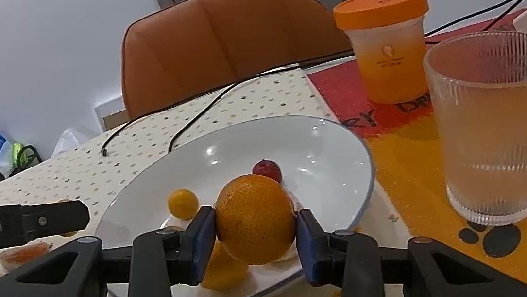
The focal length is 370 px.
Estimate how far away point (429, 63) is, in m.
0.191
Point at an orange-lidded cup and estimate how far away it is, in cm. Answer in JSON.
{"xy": [381, 23], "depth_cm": 32.6}
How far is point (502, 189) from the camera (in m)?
0.172
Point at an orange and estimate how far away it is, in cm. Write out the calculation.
Location: (254, 210)
Endpoints: (251, 174), (259, 265)
Apparent span = sqrt((259 - 251)**2 + (265 - 174)**2) = 91 px
Real span ~ 3.5 cm
Depth = focal length * real span / apparent span = 370 * 3.5 / 91 = 14.2 cm
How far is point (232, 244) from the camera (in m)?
0.133
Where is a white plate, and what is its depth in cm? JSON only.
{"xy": [327, 166], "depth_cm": 27.3}
